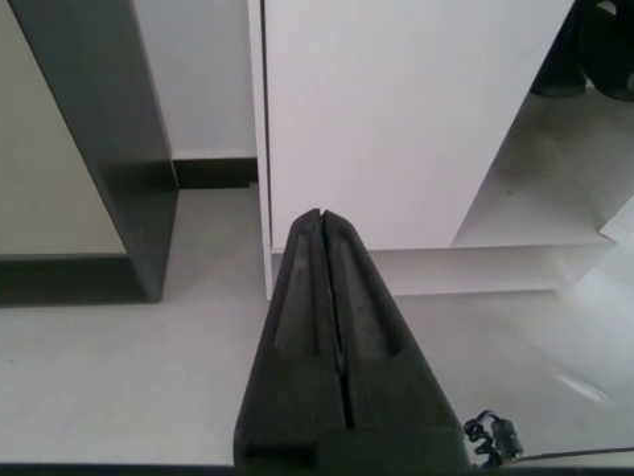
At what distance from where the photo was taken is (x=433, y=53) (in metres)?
0.37

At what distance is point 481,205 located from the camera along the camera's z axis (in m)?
0.62

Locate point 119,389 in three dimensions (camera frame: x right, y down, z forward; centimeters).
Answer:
(-26.9, 20.6, 56.6)

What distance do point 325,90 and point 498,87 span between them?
15.6cm

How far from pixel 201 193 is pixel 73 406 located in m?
0.41

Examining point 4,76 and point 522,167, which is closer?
point 4,76

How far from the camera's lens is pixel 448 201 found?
0.51 m

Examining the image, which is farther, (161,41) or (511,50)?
(161,41)

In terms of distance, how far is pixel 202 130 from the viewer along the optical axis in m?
0.70

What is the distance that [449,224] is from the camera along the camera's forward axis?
54.3cm

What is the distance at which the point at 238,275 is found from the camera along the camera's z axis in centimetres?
68.9

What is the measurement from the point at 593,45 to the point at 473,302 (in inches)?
14.56

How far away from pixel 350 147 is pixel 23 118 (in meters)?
0.31

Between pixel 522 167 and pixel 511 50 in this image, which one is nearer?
pixel 511 50

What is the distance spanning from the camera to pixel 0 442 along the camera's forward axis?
20.21 inches

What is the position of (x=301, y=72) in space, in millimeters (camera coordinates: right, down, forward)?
(-14, -143, 375)

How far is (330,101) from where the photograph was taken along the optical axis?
1.307 feet
